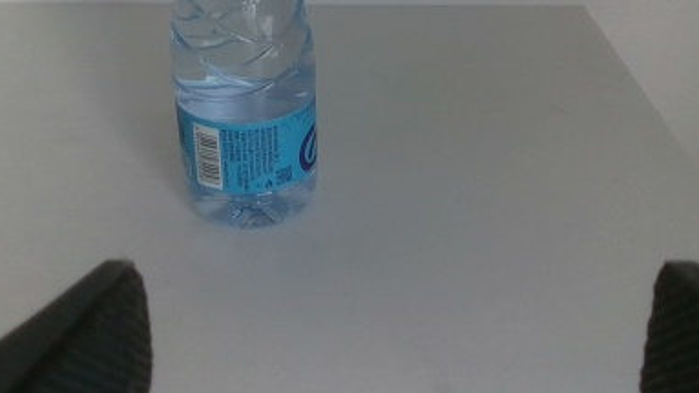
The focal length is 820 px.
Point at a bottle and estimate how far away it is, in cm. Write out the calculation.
Position in the image: (243, 48)
Opposite edges: (171, 47), (310, 43)
Size in pixels = √((310 - 171)² + (47 - 43)²) = 139 px
Real size ≈ 6.1 cm
Depth = focal length · real size / size in pixels = 820 · 6.1 / 139 = 36.0 cm
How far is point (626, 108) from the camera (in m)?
0.54
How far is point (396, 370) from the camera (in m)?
0.34
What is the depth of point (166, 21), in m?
0.63
